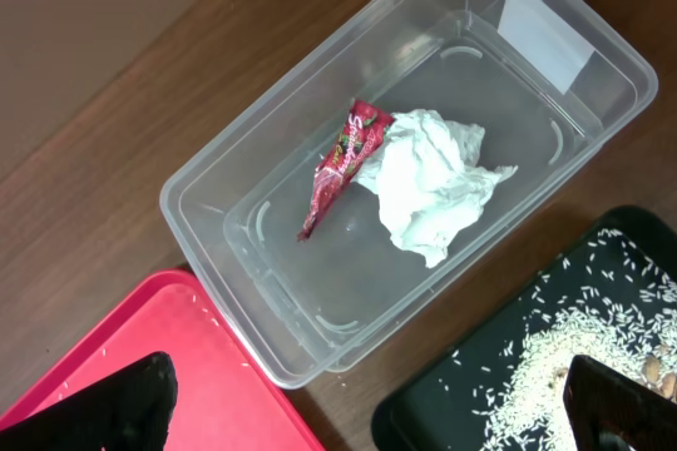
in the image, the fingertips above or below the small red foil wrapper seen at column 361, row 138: below
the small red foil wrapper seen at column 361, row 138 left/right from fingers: left 1 cm
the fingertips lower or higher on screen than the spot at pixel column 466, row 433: higher
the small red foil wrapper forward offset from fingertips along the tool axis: 28 cm
